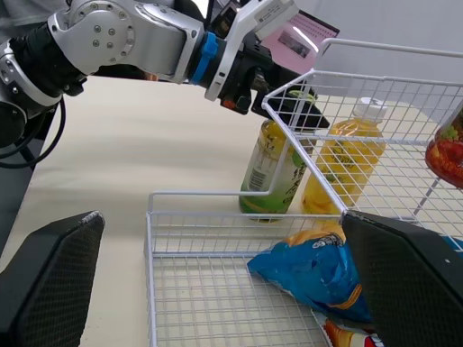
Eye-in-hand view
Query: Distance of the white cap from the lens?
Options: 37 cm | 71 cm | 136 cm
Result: 37 cm
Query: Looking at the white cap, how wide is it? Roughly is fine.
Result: 3 cm
